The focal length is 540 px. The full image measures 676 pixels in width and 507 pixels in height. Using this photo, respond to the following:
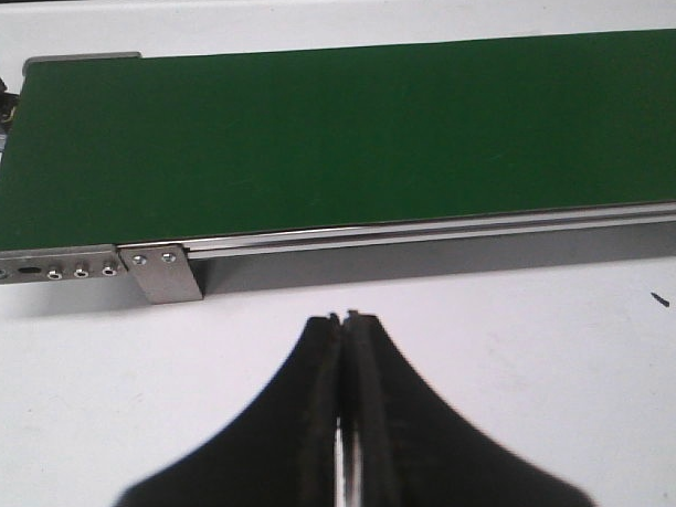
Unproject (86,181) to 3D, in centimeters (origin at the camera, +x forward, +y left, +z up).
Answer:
(31.8, 14.7, 4.2)

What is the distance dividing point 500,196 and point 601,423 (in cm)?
14.5

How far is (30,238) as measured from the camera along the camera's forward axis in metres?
0.298

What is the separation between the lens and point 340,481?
11.0 cm

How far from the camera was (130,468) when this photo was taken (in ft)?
1.002

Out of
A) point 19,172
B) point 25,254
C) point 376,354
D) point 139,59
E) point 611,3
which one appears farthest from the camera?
point 611,3

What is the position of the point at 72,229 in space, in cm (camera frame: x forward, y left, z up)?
(30.1, 14.6, 1.4)

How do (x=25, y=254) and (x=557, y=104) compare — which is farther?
(x=557, y=104)

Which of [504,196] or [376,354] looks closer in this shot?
[376,354]

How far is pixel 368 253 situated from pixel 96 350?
7.22 inches

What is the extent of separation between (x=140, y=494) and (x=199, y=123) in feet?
1.034

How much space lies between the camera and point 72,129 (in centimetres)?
33.9

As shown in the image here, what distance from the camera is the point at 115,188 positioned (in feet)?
1.037

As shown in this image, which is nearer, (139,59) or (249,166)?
(249,166)

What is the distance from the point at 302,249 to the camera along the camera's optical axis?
31.4 cm

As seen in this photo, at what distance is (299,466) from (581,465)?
300 mm

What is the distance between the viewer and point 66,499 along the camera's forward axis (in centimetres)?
29.7

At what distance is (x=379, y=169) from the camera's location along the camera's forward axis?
326 mm

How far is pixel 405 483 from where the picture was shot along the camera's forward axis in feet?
0.202

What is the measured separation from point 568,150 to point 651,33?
5.60 inches

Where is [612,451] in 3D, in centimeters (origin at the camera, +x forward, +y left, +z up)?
(31.5, -15.6, -11.2)

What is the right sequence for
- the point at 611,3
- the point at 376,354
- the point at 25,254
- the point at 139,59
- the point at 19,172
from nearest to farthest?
the point at 376,354, the point at 25,254, the point at 19,172, the point at 139,59, the point at 611,3

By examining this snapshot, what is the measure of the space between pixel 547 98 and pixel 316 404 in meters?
0.336
